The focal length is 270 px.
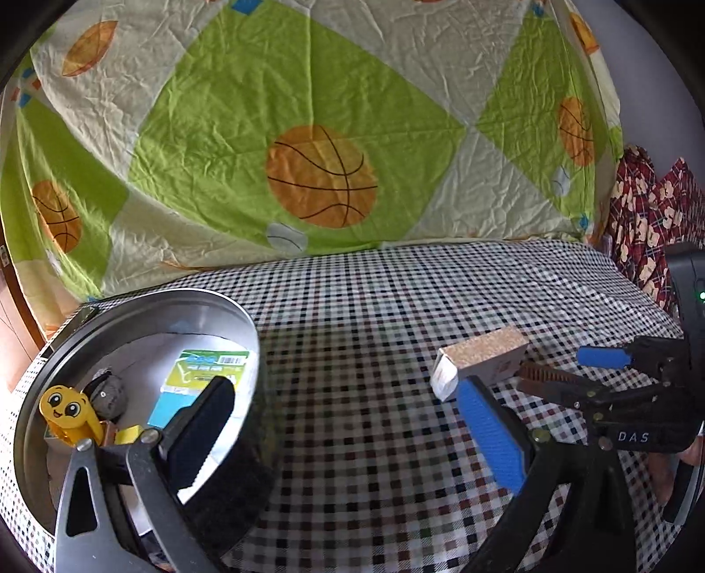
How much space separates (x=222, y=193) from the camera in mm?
338

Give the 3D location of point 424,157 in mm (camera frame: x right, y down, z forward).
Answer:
(118, -214, 347)

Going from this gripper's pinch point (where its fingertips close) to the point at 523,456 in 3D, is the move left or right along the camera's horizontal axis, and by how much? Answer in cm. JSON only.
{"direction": "right", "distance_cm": 5.3}

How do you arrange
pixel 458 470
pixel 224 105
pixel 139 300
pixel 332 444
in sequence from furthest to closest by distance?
pixel 224 105
pixel 139 300
pixel 332 444
pixel 458 470

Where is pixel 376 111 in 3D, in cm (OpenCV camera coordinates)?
(4.3, -26.2, 30.2)

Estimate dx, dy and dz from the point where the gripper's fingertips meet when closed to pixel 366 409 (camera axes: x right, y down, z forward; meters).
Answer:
(0.017, 0.046, 0.061)

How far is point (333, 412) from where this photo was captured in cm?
19.1

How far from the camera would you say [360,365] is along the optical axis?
231 mm

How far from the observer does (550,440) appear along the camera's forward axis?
0.057 metres

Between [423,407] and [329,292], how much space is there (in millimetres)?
194

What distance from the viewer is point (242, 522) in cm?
10.7

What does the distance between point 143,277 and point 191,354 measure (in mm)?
305

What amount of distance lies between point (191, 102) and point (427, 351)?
0.428m

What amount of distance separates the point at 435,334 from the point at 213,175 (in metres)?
0.350

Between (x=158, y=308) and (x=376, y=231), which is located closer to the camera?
(x=158, y=308)

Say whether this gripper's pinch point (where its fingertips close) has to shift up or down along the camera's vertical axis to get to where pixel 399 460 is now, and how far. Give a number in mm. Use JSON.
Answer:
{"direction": "down", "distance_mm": 69}

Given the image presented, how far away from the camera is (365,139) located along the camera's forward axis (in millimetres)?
324

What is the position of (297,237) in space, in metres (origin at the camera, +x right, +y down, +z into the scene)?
(-0.074, -0.100, 0.408)

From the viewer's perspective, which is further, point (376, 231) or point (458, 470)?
point (376, 231)

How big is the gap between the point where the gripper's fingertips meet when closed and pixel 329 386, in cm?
9.0

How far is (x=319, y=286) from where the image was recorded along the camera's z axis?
0.352 m

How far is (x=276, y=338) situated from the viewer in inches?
10.61

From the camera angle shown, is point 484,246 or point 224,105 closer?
point 224,105

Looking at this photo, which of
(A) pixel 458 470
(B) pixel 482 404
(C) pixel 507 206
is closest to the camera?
(B) pixel 482 404

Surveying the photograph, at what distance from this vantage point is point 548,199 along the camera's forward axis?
0.397m

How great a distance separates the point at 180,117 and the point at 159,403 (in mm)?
359

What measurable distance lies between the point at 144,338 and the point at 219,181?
232 millimetres
